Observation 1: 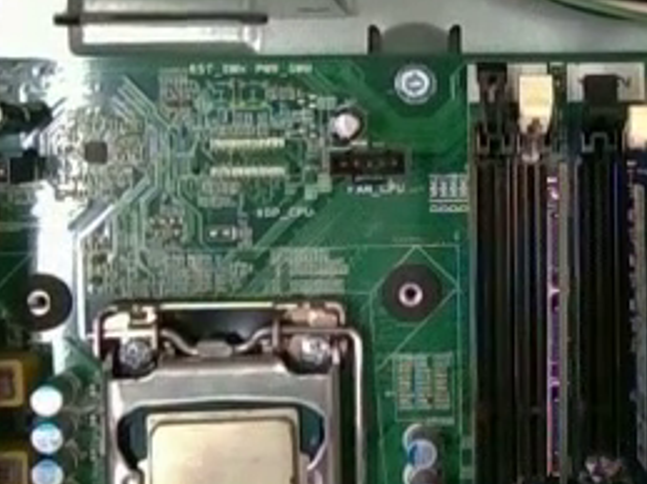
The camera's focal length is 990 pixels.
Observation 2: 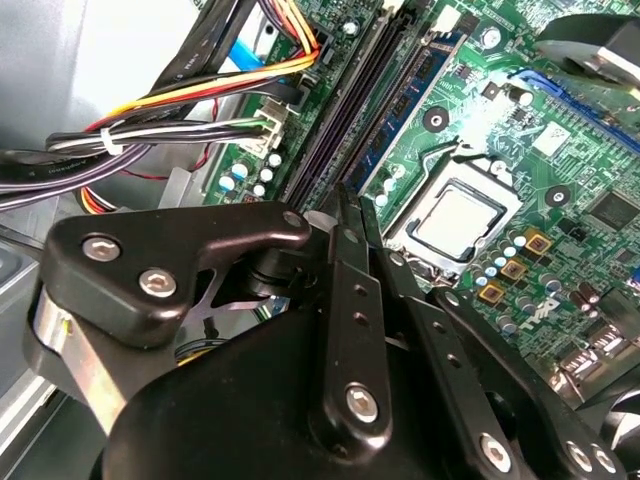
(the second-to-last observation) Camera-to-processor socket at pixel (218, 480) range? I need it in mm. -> Around 210 millimetres.
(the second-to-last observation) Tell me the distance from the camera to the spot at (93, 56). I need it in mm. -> Around 212 millimetres.
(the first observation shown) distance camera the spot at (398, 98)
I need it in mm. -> Around 203 millimetres.
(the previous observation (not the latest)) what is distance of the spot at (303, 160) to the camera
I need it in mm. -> Around 207 millimetres.
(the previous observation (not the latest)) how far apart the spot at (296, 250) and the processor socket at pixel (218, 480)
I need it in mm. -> Around 48 millimetres.
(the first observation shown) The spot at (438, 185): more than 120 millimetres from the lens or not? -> Yes.
